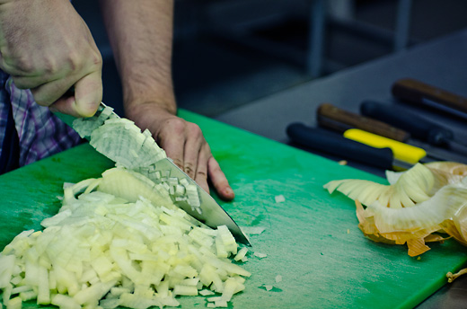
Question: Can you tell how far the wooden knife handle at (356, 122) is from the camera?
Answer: 99.5 centimetres.

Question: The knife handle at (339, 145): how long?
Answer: 12.7 centimetres.

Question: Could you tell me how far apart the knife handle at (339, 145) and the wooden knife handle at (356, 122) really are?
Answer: 5.4 centimetres.

